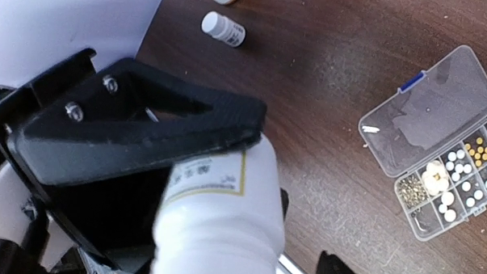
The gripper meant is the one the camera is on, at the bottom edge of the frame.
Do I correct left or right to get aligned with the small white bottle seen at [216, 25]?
left
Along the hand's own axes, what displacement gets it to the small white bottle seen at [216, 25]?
left 3.2 cm; up 6.8 cm; forward 29.8 cm
